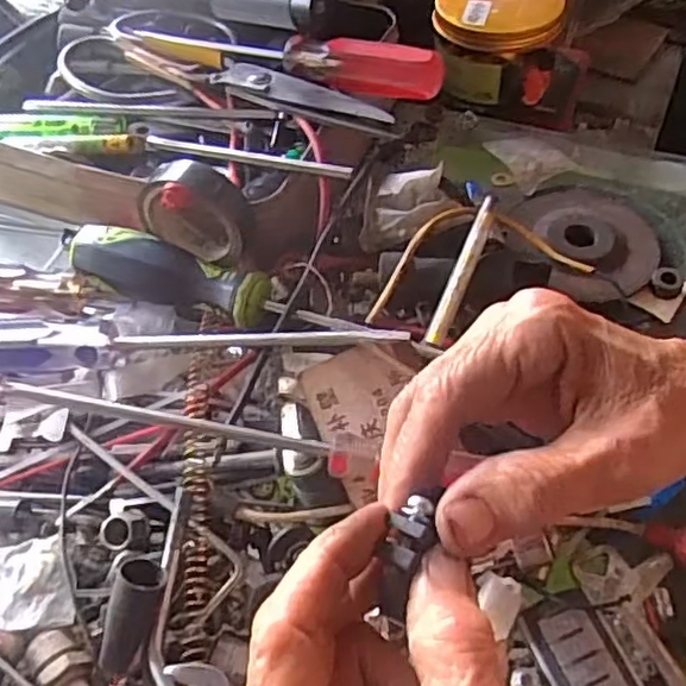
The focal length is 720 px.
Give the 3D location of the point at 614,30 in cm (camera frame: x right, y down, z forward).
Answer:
(27.6, -31.9, 71.5)

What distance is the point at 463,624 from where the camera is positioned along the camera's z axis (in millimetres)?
186

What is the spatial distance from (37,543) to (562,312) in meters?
0.236

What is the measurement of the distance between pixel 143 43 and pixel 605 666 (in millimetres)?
410

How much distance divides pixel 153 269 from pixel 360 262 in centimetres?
10.9

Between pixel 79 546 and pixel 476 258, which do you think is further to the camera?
pixel 476 258

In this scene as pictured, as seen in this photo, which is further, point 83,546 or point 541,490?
point 83,546

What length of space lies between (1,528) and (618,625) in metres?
0.261

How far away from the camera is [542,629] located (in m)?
0.284

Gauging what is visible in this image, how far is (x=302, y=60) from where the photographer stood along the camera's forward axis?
1.335 feet

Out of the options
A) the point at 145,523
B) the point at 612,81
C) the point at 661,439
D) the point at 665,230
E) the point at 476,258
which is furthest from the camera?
the point at 612,81

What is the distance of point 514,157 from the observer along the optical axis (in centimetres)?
43.6

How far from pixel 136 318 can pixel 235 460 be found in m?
0.101

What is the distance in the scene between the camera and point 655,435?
215mm

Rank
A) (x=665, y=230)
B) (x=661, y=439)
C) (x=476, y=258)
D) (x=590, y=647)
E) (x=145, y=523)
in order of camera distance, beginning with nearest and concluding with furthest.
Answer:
(x=661, y=439)
(x=590, y=647)
(x=145, y=523)
(x=476, y=258)
(x=665, y=230)

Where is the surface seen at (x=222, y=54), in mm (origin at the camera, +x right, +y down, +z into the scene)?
(-73, -176, 429)

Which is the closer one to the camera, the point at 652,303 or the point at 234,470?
the point at 234,470

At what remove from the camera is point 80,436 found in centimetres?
32.9

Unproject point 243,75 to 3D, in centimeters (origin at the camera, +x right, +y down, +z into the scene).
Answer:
(-5.8, -15.5, 40.9)

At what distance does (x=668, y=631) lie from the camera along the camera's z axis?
0.950ft

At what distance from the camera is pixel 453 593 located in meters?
0.196

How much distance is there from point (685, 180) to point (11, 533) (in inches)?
16.61

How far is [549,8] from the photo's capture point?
44.9 centimetres
